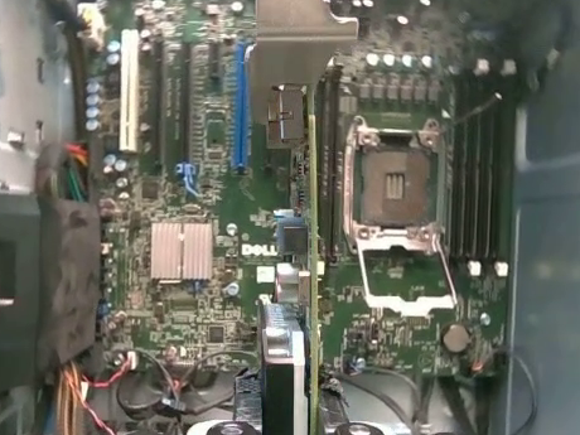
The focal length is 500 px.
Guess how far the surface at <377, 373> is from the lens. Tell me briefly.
Depth: 37.3 centimeters.
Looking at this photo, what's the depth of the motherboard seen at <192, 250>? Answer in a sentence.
It's roughly 36.2 centimeters from the lens.
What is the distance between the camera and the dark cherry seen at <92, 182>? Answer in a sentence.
I'd need a view that shows the dark cherry, and this one doesn't.
